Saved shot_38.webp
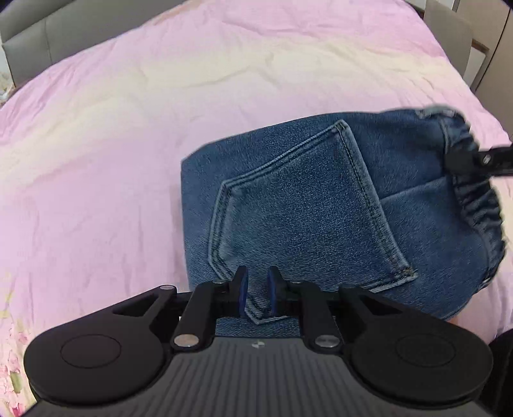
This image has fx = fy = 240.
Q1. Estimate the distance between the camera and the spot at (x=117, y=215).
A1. I'd say 25.6 cm.

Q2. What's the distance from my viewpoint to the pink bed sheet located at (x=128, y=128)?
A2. I'd estimate 31.4 cm.

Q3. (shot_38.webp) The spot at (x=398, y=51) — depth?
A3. About 47.7 cm.

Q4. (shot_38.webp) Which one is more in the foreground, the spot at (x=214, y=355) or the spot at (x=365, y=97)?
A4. The spot at (x=214, y=355) sits closer.

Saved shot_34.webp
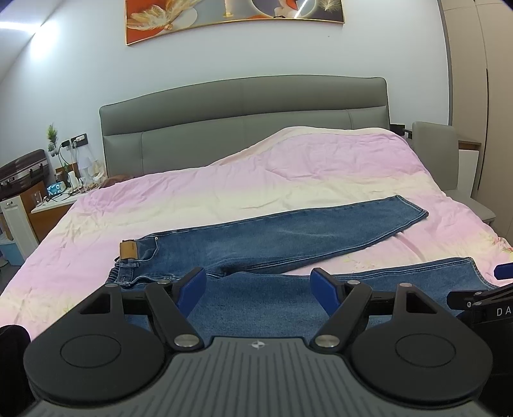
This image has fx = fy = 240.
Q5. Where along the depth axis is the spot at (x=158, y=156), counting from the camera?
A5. Around 131.0 cm.

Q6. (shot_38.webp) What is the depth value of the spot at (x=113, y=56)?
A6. Its depth is about 41.9 cm.

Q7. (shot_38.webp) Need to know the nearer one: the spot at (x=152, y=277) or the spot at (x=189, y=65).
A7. Closer: the spot at (x=152, y=277)

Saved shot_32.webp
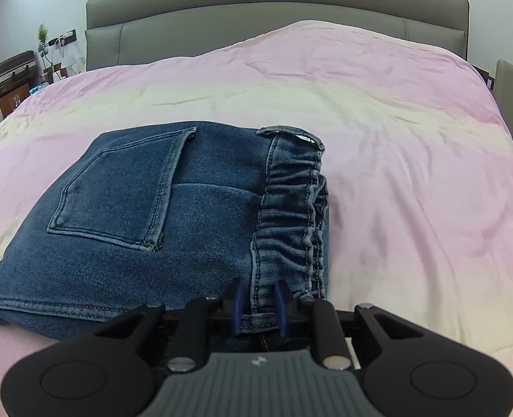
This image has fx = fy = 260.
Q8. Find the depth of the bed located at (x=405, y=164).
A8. The bed located at (x=405, y=164) sits about 32.6 cm away.

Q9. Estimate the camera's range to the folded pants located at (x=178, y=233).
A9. It's about 15.2 cm away.

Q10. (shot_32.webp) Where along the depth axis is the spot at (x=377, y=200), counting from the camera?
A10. Close to 27.6 cm.

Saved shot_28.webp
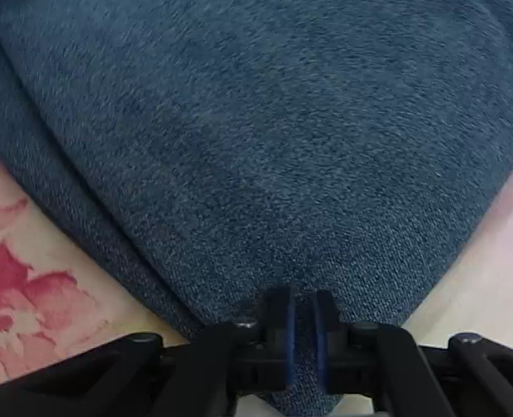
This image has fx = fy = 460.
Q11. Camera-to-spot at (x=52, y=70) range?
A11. Roughly 16.5 cm.

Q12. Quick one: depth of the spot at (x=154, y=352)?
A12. 8.9 cm from the camera.

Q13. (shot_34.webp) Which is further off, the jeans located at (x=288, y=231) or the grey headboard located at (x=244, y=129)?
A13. Probably the grey headboard.

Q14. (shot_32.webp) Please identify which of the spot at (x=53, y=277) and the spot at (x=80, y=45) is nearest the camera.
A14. It looks like the spot at (x=53, y=277) is nearer.

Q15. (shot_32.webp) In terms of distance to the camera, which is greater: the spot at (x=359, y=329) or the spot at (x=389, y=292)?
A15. Probably the spot at (x=389, y=292).

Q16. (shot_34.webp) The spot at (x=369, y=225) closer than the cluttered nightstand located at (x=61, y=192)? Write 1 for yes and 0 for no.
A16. 1

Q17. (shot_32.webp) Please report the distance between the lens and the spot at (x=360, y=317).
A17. Depth: 8.0 cm.

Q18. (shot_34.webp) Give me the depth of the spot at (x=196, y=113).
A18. The camera is 129.6 cm from the spot at (x=196, y=113).

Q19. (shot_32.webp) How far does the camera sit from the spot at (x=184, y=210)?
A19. Its depth is about 16.1 cm.

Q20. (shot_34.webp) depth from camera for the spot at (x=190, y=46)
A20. 120.9 cm from the camera.

